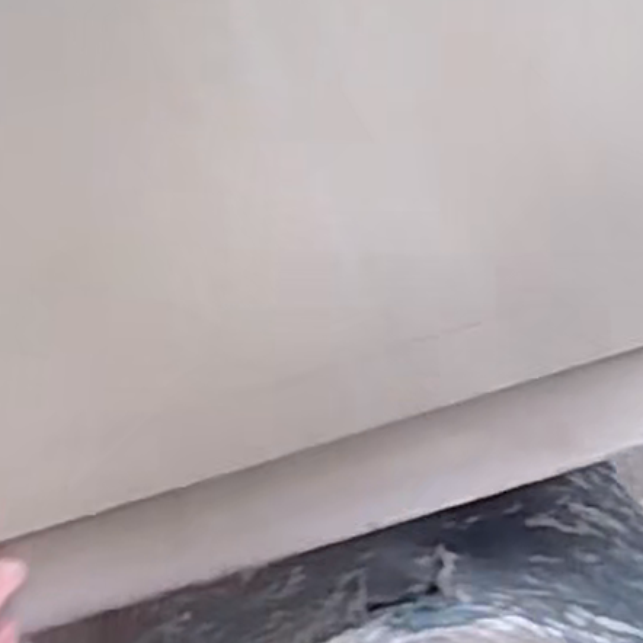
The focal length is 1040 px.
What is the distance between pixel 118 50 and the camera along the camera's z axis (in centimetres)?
45.6

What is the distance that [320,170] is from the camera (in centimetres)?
45.6

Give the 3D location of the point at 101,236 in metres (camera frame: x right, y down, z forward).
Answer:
(-0.100, -0.039, 0.469)

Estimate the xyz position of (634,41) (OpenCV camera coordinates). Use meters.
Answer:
(0.144, -0.128, 0.464)

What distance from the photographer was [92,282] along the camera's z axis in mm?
471

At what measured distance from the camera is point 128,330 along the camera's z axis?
0.472 metres

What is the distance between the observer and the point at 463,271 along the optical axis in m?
0.464

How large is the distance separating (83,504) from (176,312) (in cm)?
9.1

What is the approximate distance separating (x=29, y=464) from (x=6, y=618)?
6.1cm

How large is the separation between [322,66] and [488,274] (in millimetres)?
118

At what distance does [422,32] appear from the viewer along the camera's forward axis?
449 mm

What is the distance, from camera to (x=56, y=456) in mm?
468

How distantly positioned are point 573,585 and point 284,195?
262mm

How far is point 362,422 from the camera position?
1.547 ft

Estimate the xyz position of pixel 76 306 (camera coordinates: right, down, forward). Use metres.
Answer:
(-0.110, -0.008, 0.470)

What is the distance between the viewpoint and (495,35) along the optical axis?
0.452m

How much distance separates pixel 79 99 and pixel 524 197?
0.670 ft
